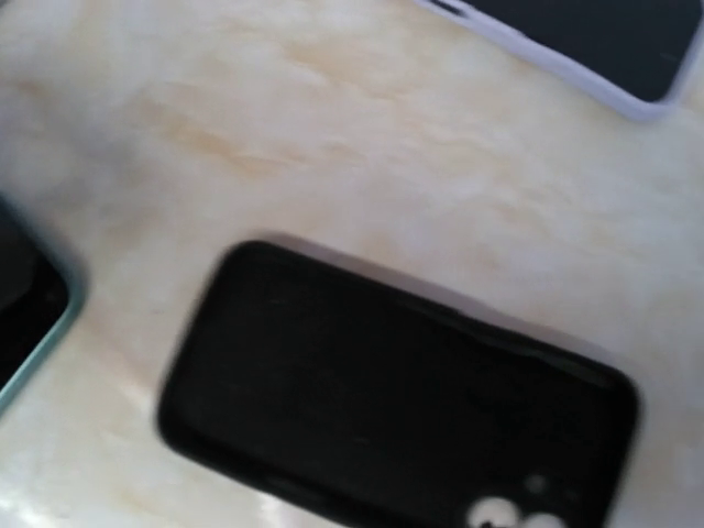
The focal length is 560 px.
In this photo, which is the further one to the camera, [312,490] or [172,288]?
[172,288]

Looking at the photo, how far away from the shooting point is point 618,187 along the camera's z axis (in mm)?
197

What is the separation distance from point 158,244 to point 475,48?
14.5 cm

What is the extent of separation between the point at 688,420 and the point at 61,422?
22.4cm

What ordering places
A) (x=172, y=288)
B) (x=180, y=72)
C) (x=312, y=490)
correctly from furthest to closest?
(x=180, y=72) → (x=172, y=288) → (x=312, y=490)

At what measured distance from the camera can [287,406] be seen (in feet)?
0.591

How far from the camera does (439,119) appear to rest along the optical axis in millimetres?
207

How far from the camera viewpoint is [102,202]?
0.207 m

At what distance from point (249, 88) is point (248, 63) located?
0.48 inches

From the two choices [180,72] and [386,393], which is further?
[180,72]

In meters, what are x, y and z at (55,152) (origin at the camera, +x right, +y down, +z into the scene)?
(-0.120, -0.046, 0.214)

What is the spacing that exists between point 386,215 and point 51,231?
0.428 ft

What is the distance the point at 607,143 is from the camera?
0.201 meters

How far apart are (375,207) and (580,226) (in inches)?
2.94

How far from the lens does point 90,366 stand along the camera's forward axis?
19.2 cm

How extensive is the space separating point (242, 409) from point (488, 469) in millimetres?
83

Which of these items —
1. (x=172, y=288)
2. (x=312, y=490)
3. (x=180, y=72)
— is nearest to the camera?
(x=312, y=490)

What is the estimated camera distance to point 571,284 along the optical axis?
0.621 feet

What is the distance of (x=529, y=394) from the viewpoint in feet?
0.578

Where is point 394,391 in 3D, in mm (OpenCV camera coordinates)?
(16, 41, 179)

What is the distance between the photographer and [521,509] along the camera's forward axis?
17.0 cm

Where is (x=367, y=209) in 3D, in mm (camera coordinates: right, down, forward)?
(8, -20, 200)
